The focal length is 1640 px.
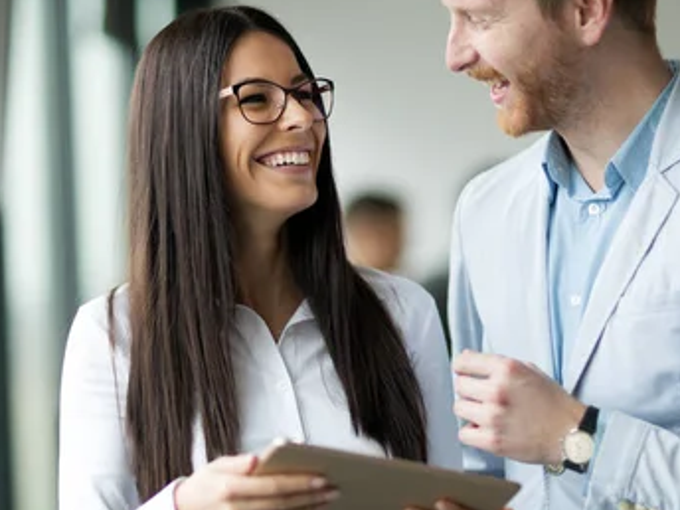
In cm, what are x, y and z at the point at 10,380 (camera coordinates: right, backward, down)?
(-126, -628, 48)

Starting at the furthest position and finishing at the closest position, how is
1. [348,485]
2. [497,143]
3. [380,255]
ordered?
[497,143]
[380,255]
[348,485]

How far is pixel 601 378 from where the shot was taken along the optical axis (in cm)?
210

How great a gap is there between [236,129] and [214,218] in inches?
4.8

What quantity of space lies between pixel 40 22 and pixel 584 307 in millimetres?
5385

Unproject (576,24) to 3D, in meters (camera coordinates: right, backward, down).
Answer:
(0.31, -2.16, -0.30)

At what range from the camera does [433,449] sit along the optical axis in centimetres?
228

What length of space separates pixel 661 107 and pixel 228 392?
69 cm

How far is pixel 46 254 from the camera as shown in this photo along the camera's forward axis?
7.36 meters

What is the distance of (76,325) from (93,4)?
6.13 m

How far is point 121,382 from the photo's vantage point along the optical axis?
2.13 m

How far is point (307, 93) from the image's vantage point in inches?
87.5

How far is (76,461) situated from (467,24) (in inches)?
30.6

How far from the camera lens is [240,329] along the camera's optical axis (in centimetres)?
223

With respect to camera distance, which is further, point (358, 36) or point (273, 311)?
point (358, 36)

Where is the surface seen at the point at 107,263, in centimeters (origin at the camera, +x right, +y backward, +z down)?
(-120, -845, 5)

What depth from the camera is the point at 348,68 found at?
1137cm

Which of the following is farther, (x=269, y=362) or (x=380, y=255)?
(x=380, y=255)

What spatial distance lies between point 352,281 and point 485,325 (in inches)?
7.8

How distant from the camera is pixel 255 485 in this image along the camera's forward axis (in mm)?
1816

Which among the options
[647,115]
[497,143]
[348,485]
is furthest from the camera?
[497,143]

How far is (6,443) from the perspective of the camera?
20.1 ft

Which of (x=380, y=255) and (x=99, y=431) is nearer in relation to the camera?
(x=99, y=431)
